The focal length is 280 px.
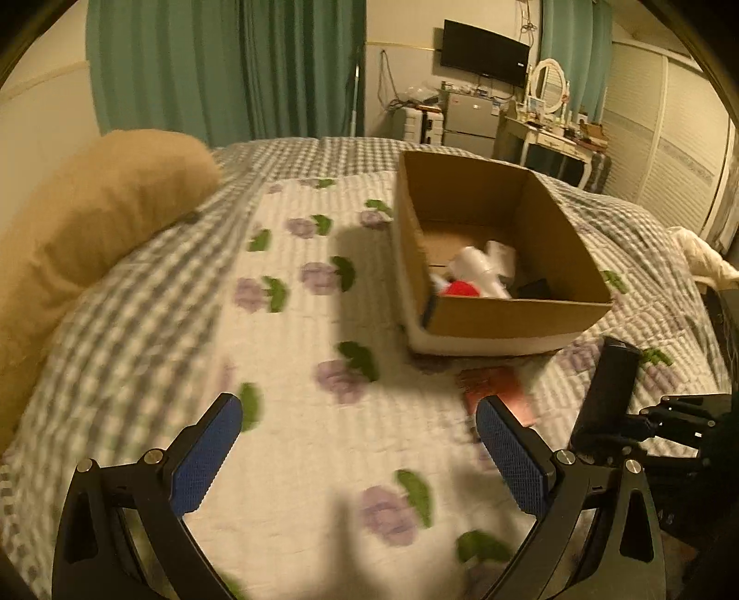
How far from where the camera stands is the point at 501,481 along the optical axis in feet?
0.593

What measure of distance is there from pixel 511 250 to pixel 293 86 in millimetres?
2243

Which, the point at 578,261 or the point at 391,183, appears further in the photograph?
the point at 391,183

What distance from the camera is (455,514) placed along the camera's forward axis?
16.4cm

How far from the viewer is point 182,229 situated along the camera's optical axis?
0.751 ft

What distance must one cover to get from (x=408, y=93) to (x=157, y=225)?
205.6 centimetres

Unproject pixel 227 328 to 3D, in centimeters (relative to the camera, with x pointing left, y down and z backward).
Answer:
(9.9, 1.0, -19.9)

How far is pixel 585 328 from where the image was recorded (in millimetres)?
208

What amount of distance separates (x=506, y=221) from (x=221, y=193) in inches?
16.22

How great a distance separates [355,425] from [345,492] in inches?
2.24

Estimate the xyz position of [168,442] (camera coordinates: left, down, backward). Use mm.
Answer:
(103, 69, -118)

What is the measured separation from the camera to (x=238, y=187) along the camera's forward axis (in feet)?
1.168

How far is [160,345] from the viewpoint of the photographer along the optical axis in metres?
0.157

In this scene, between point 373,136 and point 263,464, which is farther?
point 373,136

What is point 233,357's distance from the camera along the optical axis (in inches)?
6.98

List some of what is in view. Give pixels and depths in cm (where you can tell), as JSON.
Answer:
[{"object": "cardboard box", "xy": [504, 319], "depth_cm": 20.2}, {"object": "floral quilt", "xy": [296, 323], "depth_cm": 25.6}, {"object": "remote control", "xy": [610, 388]}, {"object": "pink card", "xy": [499, 386], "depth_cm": 24.3}, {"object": "tan pillow", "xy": [93, 222]}]

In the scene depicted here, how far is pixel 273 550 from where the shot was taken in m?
0.108

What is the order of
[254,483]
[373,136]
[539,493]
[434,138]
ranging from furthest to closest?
[373,136] → [434,138] → [254,483] → [539,493]
